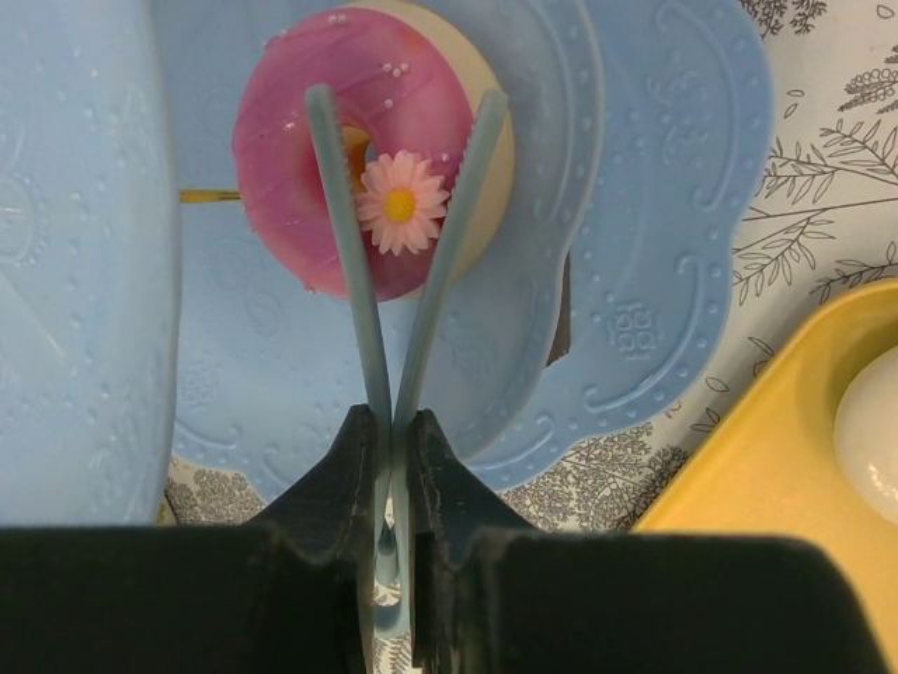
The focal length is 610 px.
Question: Is the pink doughnut at a distance of less than 10 cm from the tips of the gripper fingers?
Answer: Yes.

